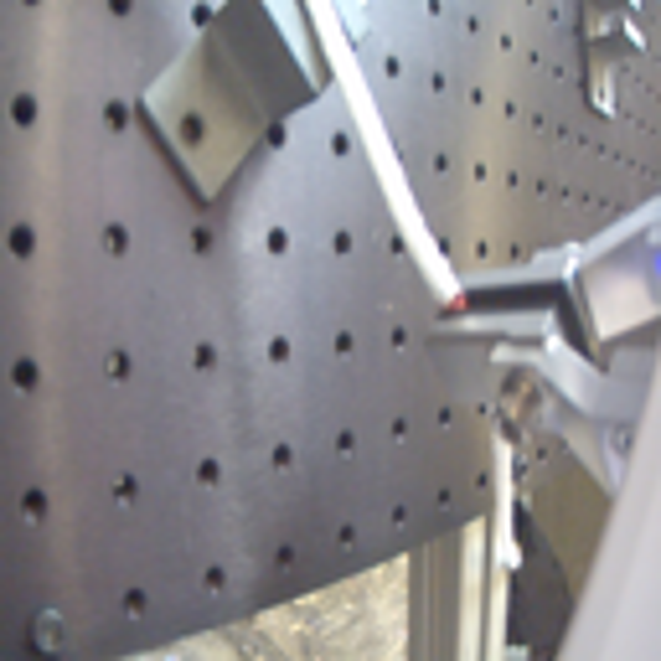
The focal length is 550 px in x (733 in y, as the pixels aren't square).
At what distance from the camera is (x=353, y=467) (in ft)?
0.593

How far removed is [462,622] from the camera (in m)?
0.242

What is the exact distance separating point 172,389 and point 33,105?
6.8 centimetres

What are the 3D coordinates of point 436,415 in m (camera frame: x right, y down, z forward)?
(0.039, 0.023, 0.206)

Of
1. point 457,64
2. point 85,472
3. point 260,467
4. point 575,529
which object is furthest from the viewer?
point 575,529

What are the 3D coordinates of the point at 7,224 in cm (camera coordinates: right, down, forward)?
(-7.8, -2.0, 11.3)

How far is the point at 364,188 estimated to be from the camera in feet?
0.590

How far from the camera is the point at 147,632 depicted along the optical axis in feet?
0.449

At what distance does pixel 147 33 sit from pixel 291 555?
0.125m

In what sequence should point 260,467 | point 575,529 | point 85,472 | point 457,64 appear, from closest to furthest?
1. point 85,472
2. point 260,467
3. point 457,64
4. point 575,529

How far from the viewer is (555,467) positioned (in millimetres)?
261

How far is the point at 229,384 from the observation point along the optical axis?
0.152 metres

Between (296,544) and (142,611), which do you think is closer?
(142,611)

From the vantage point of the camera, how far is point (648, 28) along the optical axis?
35.3cm

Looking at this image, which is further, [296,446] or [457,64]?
[457,64]

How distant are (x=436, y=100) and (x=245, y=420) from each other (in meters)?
0.118

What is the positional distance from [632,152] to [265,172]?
0.936 feet

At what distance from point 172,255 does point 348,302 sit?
6.1cm

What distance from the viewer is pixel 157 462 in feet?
0.456

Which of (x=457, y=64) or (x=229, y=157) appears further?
(x=457, y=64)

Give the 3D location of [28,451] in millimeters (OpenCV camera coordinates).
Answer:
(-75, 22, 118)

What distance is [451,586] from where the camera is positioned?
247 millimetres

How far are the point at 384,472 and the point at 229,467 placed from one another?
61 millimetres
